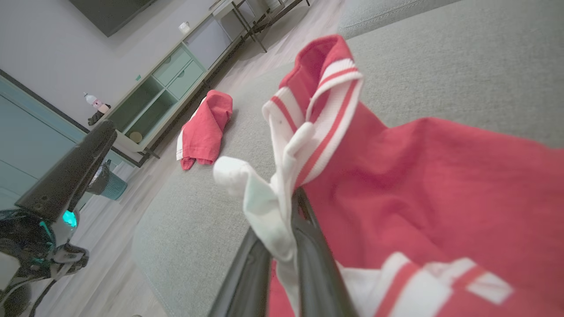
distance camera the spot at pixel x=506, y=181 10.8 centimeters or so.
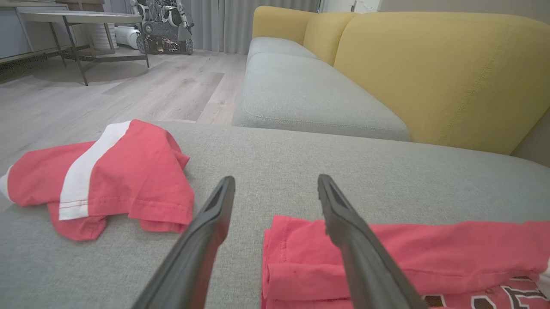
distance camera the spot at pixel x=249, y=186 27.5 centimeters or so.
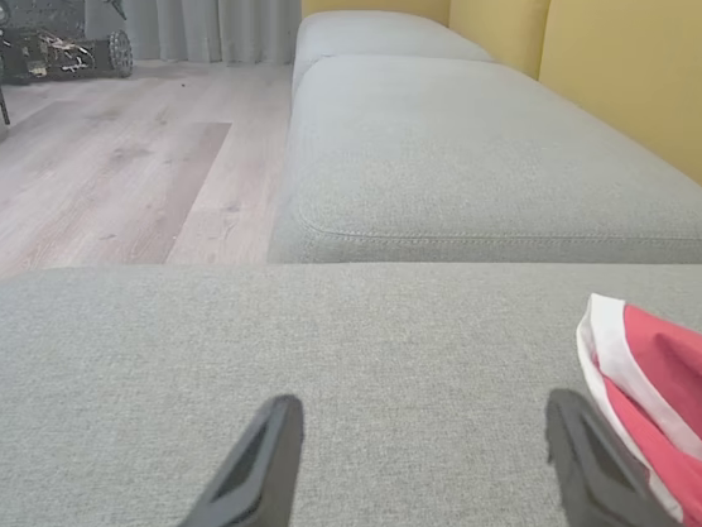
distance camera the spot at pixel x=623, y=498 7.4 centimeters or so.
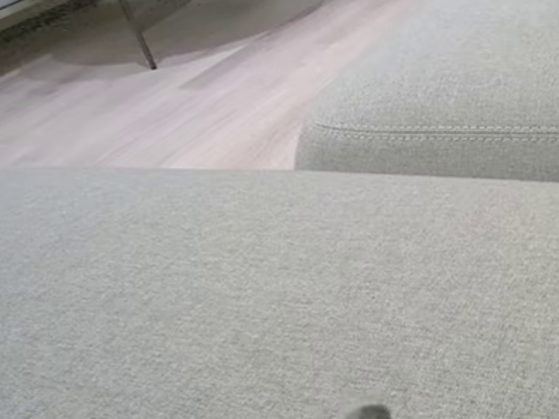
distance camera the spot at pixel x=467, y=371 21.6 centimeters or so.
